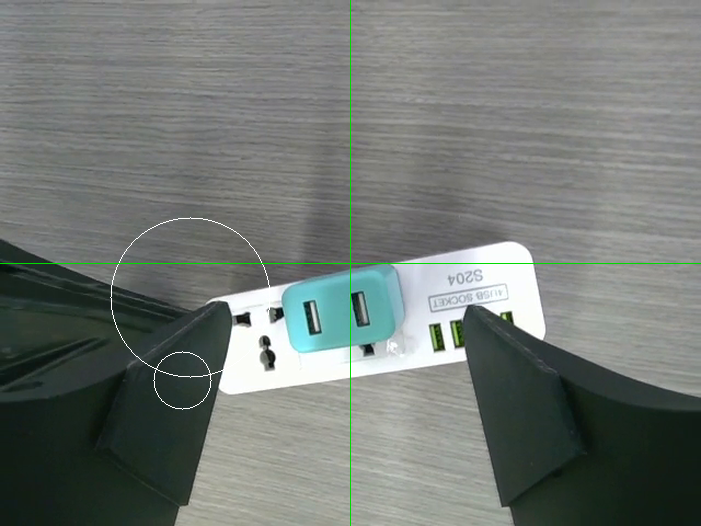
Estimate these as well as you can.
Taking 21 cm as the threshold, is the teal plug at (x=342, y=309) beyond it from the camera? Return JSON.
{"answer": false}
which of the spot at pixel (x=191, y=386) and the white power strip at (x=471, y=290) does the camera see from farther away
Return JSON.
{"answer": "white power strip at (x=471, y=290)"}
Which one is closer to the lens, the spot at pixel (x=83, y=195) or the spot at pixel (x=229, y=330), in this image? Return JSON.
{"answer": "spot at pixel (x=229, y=330)"}
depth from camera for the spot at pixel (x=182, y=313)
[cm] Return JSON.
{"answer_cm": 15.9}
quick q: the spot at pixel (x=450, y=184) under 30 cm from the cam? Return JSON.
{"answer": true}
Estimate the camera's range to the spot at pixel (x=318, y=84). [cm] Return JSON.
{"answer_cm": 22.8}
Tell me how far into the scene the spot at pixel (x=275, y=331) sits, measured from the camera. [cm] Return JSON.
{"answer_cm": 20.5}
